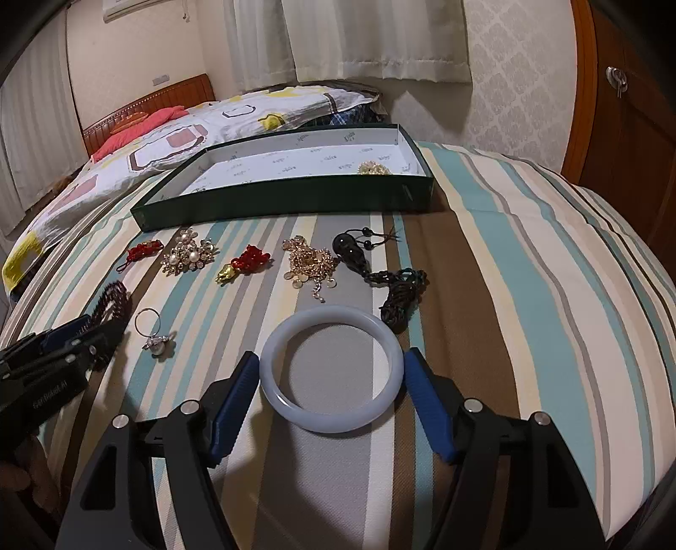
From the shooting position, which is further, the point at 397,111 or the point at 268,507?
the point at 397,111

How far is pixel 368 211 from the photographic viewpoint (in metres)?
0.221

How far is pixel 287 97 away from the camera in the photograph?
76.2 cm

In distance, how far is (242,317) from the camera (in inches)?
6.07

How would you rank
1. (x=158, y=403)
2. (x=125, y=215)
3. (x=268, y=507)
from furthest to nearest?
(x=125, y=215) > (x=158, y=403) > (x=268, y=507)

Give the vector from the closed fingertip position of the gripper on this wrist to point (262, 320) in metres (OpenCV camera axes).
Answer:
(-0.042, -0.018, 0.022)

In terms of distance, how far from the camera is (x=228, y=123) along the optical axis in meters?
0.653

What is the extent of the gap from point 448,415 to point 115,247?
0.373m

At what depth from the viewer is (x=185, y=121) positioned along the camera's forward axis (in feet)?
2.844

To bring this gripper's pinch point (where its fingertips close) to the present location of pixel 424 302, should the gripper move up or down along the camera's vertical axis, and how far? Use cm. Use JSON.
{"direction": "up", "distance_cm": 2.9}

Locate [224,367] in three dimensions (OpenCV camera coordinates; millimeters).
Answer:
(-59, 43, 131)

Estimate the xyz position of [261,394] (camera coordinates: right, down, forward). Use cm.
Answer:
(-3.4, 5.2, 11.9)

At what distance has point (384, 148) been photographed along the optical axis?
13.26 inches

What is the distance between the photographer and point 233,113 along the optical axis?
699mm

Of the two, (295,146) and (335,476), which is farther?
(295,146)

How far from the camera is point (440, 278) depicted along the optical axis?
0.160m

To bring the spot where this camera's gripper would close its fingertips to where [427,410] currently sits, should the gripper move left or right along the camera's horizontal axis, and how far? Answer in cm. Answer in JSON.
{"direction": "right", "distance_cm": 3.6}

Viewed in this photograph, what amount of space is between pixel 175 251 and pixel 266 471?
0.183 meters

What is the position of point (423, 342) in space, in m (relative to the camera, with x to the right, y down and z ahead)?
(0.051, 0.028, 0.131)

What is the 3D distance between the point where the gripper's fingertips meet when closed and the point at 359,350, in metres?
0.016

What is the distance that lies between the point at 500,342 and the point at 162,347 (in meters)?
0.205

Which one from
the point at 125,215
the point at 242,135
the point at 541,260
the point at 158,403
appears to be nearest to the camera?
the point at 158,403

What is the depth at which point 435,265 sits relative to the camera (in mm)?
168

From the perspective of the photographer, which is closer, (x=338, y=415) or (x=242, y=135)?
(x=338, y=415)

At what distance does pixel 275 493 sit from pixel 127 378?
0.123 m

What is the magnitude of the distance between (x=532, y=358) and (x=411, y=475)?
0.309 feet

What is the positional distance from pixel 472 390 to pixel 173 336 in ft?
0.591
